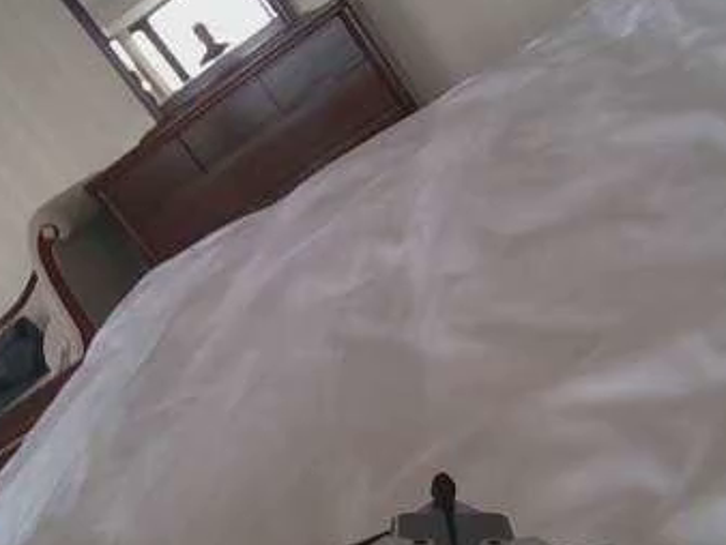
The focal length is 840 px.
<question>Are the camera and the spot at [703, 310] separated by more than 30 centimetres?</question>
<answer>yep</answer>
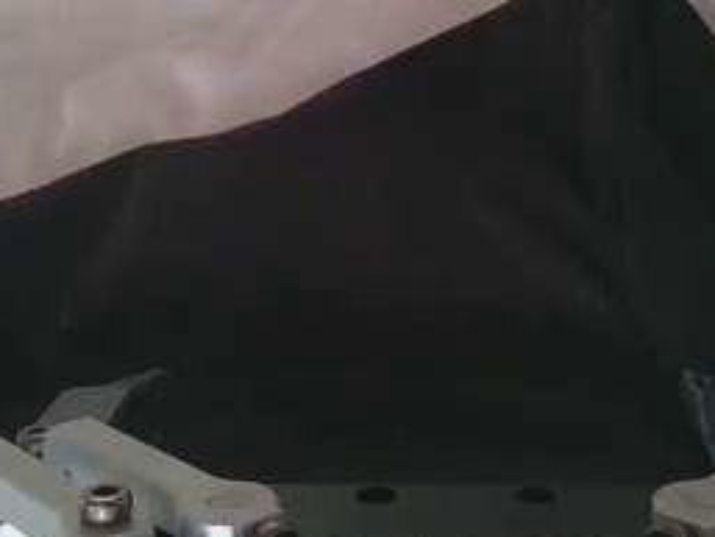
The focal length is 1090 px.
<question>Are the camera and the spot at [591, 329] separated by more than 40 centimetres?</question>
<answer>nope</answer>
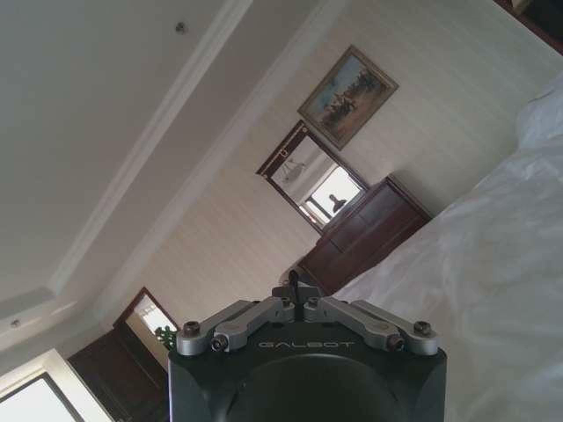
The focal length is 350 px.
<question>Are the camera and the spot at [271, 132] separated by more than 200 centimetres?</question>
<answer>yep</answer>
